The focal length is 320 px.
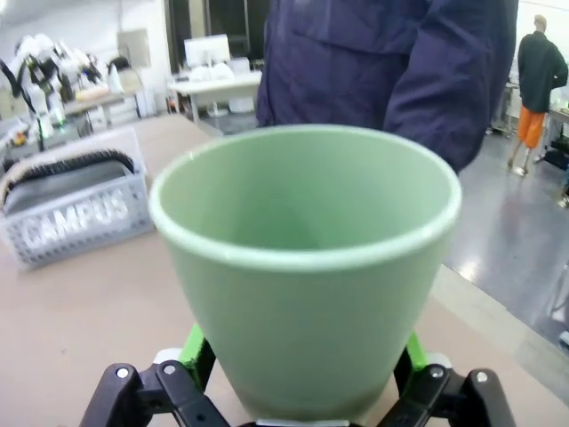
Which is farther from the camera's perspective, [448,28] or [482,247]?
[482,247]

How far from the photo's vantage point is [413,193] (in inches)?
4.11

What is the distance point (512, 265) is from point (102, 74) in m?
2.821

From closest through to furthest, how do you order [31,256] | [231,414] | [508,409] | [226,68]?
[508,409]
[231,414]
[31,256]
[226,68]

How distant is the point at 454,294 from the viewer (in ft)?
3.914

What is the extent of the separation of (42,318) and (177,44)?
6.324 metres

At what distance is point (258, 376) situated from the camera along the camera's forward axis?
84mm

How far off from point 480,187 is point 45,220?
240.7 centimetres

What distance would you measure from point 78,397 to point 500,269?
161.2 centimetres

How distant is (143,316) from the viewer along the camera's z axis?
0.831 ft

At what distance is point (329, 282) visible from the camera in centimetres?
6.1

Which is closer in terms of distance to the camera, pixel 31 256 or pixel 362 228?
pixel 362 228

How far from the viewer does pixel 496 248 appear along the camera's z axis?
1412mm

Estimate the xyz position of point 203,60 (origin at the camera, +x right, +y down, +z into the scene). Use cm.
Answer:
(-127.5, -247.7, 445.1)

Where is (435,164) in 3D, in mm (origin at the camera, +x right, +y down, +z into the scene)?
(47, -17, 92)

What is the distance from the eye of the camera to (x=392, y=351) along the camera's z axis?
0.266ft

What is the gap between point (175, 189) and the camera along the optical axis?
0.096 m

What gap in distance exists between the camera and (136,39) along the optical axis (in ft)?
15.577

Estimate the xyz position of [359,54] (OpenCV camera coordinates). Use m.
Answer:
(0.091, -0.204, 0.354)

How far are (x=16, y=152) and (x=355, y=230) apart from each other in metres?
2.398

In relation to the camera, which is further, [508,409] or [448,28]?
[448,28]

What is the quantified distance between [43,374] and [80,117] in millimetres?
2671

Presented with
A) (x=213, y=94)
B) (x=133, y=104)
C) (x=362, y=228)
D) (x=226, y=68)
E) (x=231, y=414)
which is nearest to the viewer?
(x=362, y=228)
